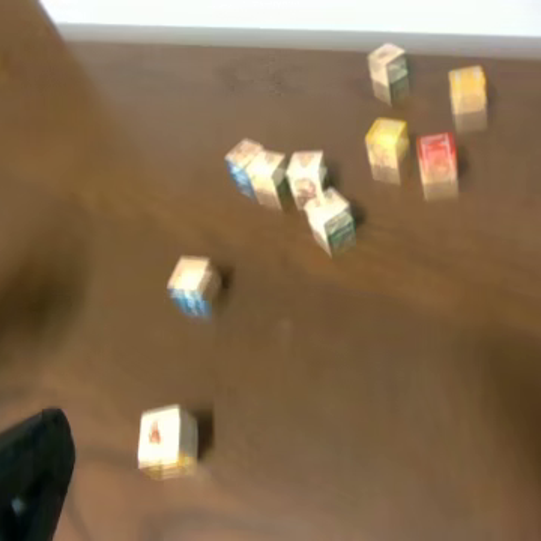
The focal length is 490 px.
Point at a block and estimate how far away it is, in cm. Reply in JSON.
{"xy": [169, 426], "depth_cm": 32.6}
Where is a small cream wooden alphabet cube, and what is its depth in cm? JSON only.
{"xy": [266, 170], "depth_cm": 45.2}
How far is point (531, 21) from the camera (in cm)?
49.5
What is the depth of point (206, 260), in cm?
40.9
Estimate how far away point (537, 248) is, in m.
0.364
